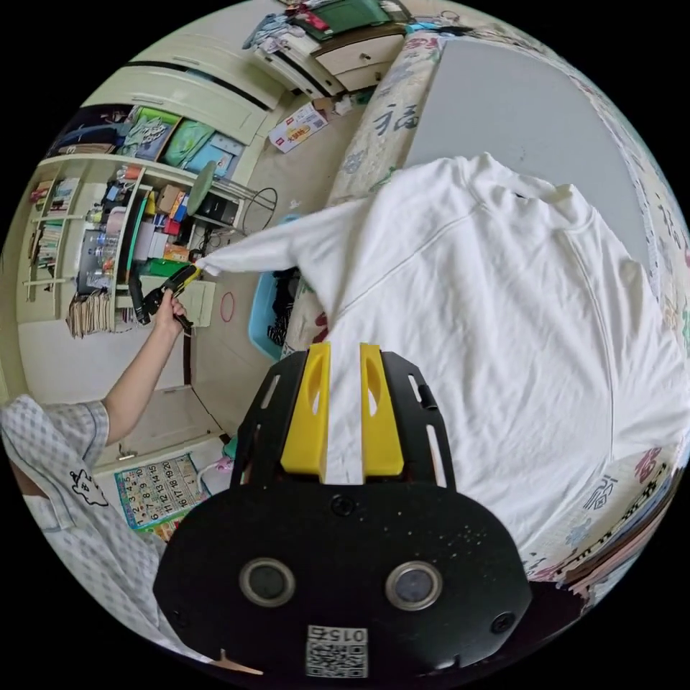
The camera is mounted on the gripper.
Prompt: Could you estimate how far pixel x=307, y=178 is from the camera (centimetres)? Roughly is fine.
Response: 103 centimetres

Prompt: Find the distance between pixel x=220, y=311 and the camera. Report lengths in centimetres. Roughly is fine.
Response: 169 centimetres

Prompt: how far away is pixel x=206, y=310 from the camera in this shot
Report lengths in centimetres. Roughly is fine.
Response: 178 centimetres

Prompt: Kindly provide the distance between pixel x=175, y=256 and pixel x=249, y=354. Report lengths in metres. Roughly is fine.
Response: 1.44 metres

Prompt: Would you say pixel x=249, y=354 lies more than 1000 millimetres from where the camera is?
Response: Yes

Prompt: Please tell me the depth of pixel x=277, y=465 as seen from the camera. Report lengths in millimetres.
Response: 60 millimetres

